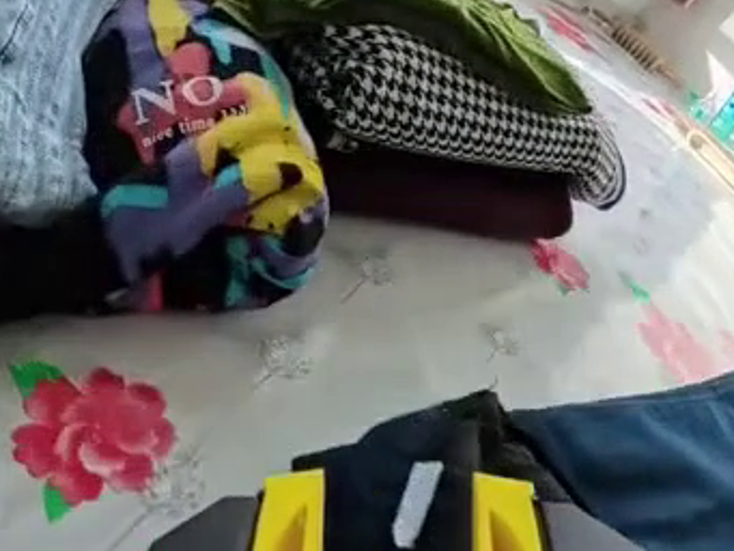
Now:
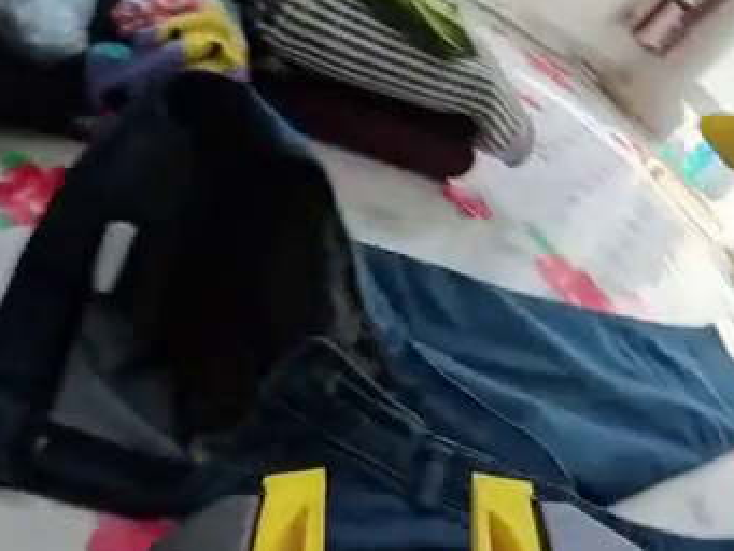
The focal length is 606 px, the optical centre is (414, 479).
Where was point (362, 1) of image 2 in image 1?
[454, 55]
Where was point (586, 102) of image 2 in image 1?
[612, 64]
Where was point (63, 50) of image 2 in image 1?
[62, 200]
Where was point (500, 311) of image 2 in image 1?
[632, 430]
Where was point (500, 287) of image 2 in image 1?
[629, 397]
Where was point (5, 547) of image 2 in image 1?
out of view
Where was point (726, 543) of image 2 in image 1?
out of view
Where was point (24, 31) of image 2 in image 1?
out of view
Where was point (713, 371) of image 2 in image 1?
out of view
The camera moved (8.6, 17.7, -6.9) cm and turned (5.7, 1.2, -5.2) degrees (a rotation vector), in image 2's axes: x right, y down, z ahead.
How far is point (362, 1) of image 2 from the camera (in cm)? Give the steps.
Match in image 1: (454, 55)
Lens distortion: too large to triangulate
Depth ~ 42.5 cm
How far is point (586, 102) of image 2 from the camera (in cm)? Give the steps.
Match in image 1: (612, 64)
Lens distortion: too large to triangulate
Depth ~ 144.9 cm
